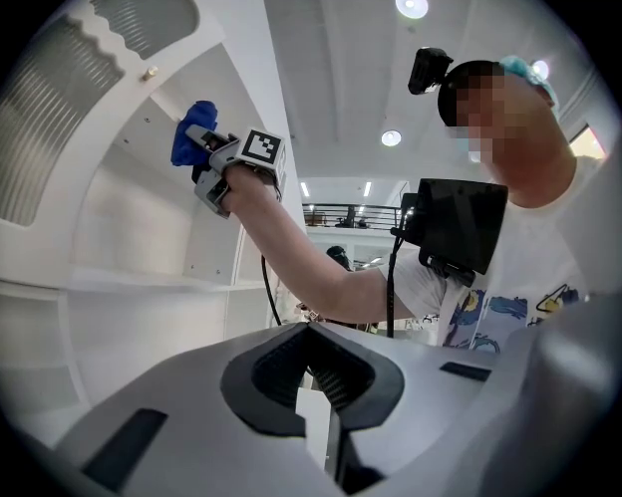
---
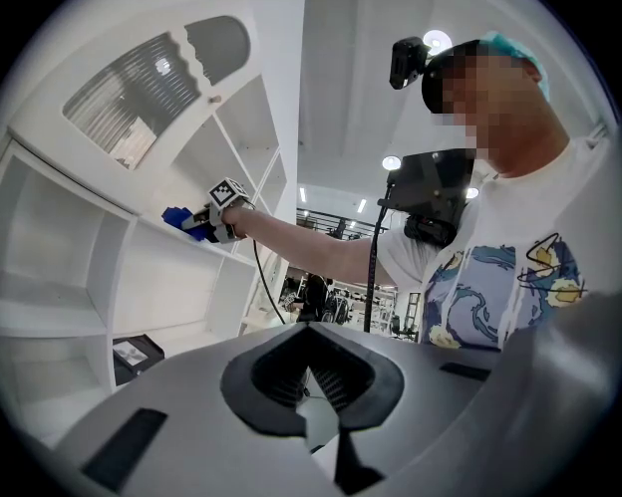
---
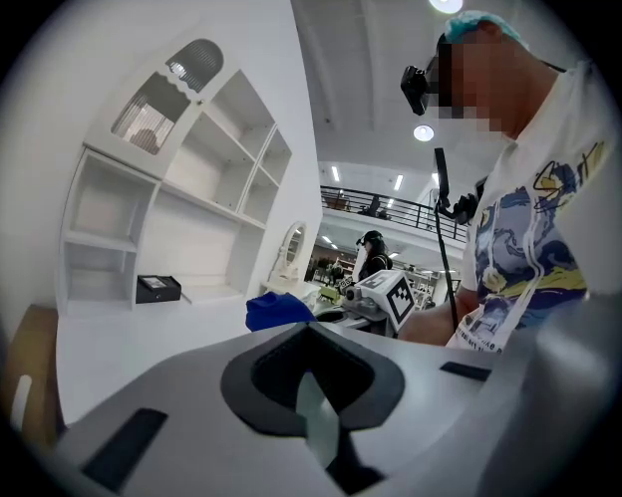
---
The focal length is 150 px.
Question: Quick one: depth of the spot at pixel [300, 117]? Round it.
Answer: approximately 1.4m

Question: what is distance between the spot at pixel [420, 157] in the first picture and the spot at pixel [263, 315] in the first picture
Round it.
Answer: approximately 6.1m

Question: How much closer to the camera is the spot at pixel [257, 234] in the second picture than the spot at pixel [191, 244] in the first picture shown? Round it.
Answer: 0.1m

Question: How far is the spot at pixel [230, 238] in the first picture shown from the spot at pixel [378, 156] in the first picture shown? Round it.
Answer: approximately 5.6m

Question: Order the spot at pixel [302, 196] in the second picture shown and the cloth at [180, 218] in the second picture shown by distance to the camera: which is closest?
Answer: the cloth at [180, 218] in the second picture shown

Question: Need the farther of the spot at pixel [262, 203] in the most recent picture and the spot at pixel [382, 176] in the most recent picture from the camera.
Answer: the spot at pixel [382, 176] in the most recent picture

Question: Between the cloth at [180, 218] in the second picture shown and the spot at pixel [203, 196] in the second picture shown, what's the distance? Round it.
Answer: approximately 0.4m

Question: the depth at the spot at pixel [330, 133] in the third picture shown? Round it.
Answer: approximately 4.8m

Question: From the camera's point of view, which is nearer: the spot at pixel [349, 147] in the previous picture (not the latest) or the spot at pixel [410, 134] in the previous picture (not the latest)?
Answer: the spot at pixel [410, 134] in the previous picture (not the latest)

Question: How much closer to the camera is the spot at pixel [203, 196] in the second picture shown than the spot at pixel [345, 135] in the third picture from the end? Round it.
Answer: 3.6m

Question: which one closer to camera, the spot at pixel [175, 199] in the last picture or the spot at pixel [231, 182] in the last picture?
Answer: the spot at pixel [175, 199] in the last picture

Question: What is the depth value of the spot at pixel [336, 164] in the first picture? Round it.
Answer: approximately 5.1m

